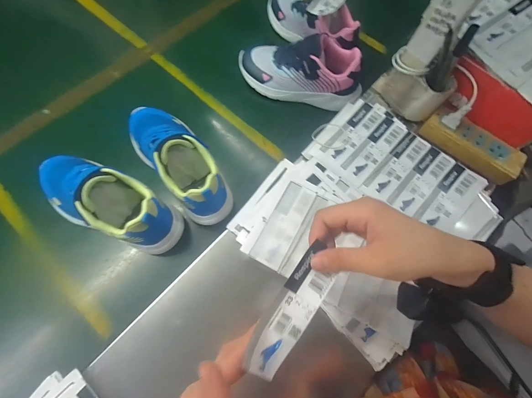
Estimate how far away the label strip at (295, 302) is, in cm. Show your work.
Edges: (326, 246), (245, 367)
Actual size across the line of sight ≈ 12.7 cm
Apparent size = √((326 - 245)² + (367 - 246)²) = 146 px
Focal length ≈ 260 px
Depth = focal length · actual size / apparent size = 260 · 12.7 / 146 = 22.6 cm
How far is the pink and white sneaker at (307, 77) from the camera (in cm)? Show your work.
Edges: (239, 70), (360, 70)
Actual size across the line of sight ≈ 21.6 cm
Apparent size = 360 - 239 = 121 px
Depth = focal length · actual size / apparent size = 260 · 21.6 / 121 = 46.4 cm
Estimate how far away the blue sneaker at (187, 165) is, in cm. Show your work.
Edges: (136, 107), (226, 217)
Actual size across the line of sight ≈ 21.0 cm
Apparent size = √((226 - 136)² + (217 - 107)²) = 142 px
Depth = focal length · actual size / apparent size = 260 · 21.0 / 142 = 38.5 cm
